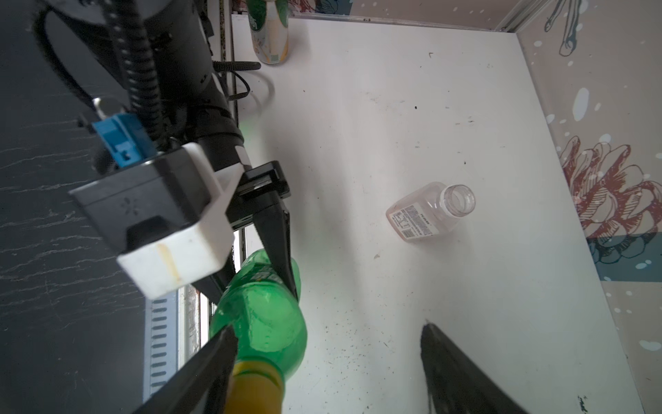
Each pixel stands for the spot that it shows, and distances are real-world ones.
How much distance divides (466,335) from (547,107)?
0.56 m

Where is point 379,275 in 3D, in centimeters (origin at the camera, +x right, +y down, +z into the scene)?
(8.7, 11.5, 40.1)

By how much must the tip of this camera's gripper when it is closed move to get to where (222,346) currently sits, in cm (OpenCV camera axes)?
(-3.9, -0.3, -1.1)

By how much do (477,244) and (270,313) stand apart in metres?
0.45

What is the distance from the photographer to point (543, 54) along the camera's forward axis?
0.58m

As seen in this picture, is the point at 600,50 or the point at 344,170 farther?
the point at 600,50

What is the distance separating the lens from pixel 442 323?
15.95 inches

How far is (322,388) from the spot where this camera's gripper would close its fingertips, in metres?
0.33

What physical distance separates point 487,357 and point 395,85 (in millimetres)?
513

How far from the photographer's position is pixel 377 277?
0.40 m

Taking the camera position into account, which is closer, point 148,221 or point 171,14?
point 148,221

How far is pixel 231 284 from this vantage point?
15.4 cm

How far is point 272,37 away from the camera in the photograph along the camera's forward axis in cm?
38.7

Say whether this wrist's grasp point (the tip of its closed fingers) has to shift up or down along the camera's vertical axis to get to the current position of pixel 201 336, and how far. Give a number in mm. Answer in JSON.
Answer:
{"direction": "down", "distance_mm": 127}

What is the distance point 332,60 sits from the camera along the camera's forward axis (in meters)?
0.48

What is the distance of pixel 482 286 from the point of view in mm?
434

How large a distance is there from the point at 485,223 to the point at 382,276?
244 millimetres

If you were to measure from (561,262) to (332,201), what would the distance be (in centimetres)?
49.5

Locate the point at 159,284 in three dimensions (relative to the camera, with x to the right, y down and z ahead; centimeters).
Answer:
(-6.3, 2.8, 8.6)

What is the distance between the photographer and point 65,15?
9.5 centimetres

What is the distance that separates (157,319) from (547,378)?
0.66 m

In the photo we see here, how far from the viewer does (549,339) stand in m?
0.44

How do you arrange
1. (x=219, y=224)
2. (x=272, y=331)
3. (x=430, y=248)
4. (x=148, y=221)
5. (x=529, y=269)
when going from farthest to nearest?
(x=529, y=269), (x=430, y=248), (x=272, y=331), (x=219, y=224), (x=148, y=221)

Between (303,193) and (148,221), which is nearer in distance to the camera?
(148,221)

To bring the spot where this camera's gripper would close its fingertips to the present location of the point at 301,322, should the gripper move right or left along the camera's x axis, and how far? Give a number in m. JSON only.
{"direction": "left", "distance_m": 0.018}

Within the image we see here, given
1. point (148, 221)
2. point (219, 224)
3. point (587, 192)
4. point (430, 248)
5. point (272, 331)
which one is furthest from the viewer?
point (587, 192)

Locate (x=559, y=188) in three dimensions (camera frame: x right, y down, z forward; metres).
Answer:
(0.519, -0.033, 0.522)
